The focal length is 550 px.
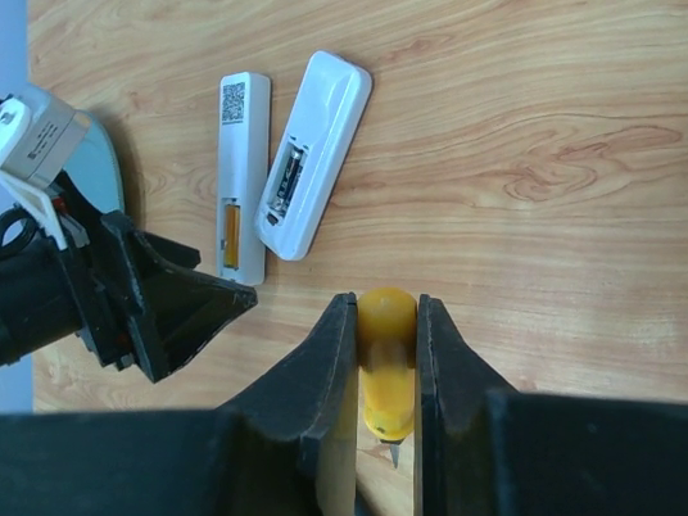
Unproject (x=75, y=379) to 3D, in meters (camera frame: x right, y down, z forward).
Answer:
(-0.306, 0.138, 0.655)

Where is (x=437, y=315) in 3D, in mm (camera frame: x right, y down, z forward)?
(21, 13, 120)

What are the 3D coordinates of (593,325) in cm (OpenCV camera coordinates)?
(11.4, 3.1, 24.4)

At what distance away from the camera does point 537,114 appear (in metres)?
0.258

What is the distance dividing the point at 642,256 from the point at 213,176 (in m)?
0.328

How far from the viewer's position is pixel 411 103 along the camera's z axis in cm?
31.1

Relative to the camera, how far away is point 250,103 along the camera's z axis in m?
0.382

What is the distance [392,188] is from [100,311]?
174mm

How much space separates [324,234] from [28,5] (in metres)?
0.614

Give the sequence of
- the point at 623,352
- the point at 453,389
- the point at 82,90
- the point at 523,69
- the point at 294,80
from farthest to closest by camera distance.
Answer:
the point at 82,90 > the point at 294,80 > the point at 523,69 > the point at 623,352 > the point at 453,389

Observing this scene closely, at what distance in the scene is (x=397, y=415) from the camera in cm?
15.6

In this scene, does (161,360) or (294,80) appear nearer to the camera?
(161,360)

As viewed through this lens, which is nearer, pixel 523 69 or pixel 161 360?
pixel 523 69

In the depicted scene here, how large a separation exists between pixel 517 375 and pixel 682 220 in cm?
10.6

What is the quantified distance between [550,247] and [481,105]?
0.267 feet

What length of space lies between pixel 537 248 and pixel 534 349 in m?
0.050

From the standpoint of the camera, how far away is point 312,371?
3.65 inches

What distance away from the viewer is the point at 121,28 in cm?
55.1

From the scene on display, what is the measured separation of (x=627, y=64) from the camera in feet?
0.750

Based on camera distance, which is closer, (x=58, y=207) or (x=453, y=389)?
(x=453, y=389)

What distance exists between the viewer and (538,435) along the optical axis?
3.3 cm

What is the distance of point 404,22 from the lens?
1.022 feet

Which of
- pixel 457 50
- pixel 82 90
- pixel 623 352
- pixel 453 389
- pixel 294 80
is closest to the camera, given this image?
pixel 453 389
